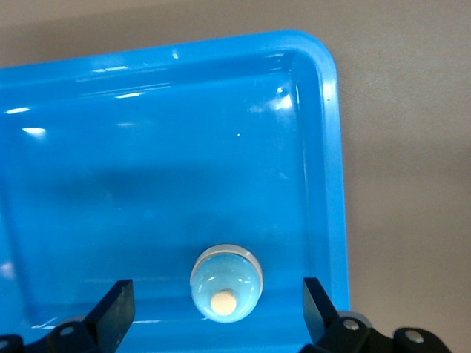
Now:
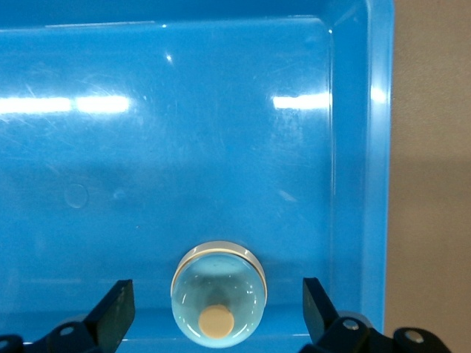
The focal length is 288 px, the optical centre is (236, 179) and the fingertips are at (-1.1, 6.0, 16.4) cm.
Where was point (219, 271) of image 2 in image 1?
[224, 267]
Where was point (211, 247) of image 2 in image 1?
[219, 249]
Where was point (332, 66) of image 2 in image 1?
[298, 92]
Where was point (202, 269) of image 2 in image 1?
[212, 266]
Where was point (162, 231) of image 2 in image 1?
[183, 232]
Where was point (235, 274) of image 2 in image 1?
[236, 269]
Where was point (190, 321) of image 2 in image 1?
[205, 303]
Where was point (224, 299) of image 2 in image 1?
[229, 287]
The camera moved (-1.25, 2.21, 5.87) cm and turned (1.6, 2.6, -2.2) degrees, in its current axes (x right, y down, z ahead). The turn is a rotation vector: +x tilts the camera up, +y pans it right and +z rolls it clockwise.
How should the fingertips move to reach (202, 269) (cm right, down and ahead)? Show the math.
Same point in image 1: (212, 266)
Lens distortion: small
With the camera's turn undone = (212, 266) rotated by (-1.6, -2.6, 2.2) degrees = (195, 274)
Shift in x = 195 - 202 = -7 px, too small to triangulate
Estimated depth ≈ 17.5 cm
Right of the camera = (x - centre x) · depth / focal length = (202 - 236) · 17.5 / 288 = -2.1 cm
Down from the camera = (y - centre y) · depth / focal length = (269 - 179) · 17.5 / 288 = 5.5 cm
Offset = (right, down, depth) - fingertips = (-2.1, 5.5, 17.5) - (-1.1, 6.0, 16.4) = (-1.0, -0.5, 1.1) cm
Would the fingertips close on that exact spot? maybe
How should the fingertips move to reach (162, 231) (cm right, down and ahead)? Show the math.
Same point in image 1: (183, 232)
Lens distortion: small
With the camera's turn undone = (183, 232) rotated by (-1.6, -2.6, 2.2) degrees = (167, 239)
Shift in y = 239 - 231 = 8 px, too small to triangulate
Estimated depth ≈ 19.6 cm
Right of the camera = (x - centre x) · depth / focal length = (162 - 236) · 19.6 / 288 = -5.0 cm
Down from the camera = (y - centre y) · depth / focal length = (231 - 179) · 19.6 / 288 = 3.5 cm
Offset = (right, down, depth) - fingertips = (-5.0, 3.5, 19.6) - (-1.1, 6.0, 16.4) = (-3.9, -2.5, 3.2) cm
Would the fingertips close on that exact spot? no
